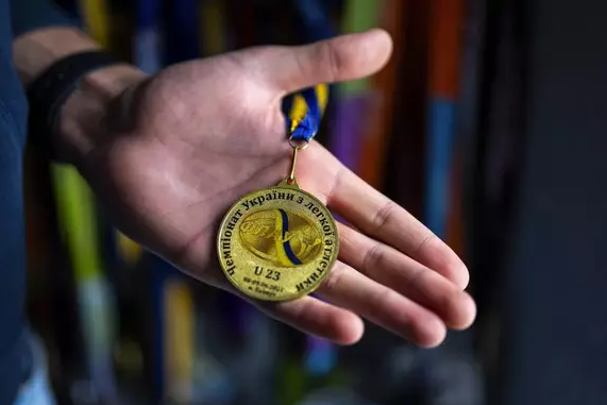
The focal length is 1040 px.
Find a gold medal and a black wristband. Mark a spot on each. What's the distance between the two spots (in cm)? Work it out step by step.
Gold medal: at (277, 241), depth ≈ 40.6 cm
Black wristband: at (58, 90), depth ≈ 50.4 cm
Offset in the image plane ≈ 12.6 cm
Depth offset = 50.4 - 40.6 = 9.8 cm
Distance = √(offset in the image plane² + depth offset²) = √(12.6² + 9.8²) = 16.0 cm
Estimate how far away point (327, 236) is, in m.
0.41
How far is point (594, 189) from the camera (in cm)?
56.9
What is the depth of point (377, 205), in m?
0.41
